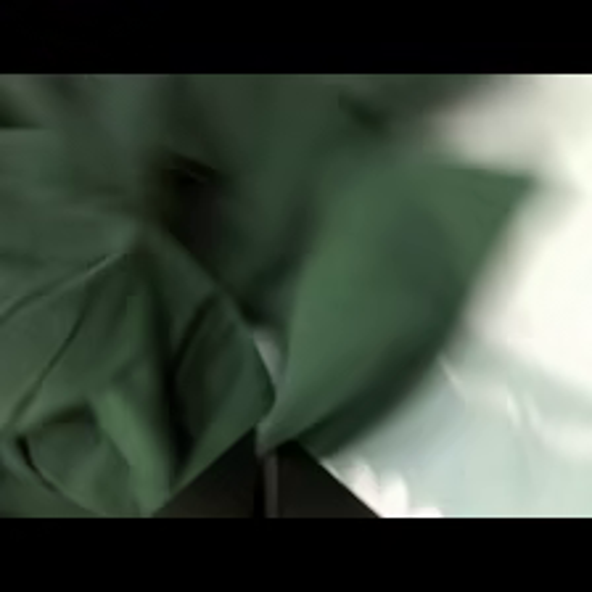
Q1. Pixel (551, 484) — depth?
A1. Maybe 229 mm.

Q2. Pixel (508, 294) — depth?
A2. Maybe 221 mm.

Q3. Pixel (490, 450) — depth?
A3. Maybe 240 mm.

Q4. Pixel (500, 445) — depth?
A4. Maybe 237 mm.

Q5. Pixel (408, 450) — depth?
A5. Maybe 265 mm.

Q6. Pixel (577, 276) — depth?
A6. Maybe 202 mm.

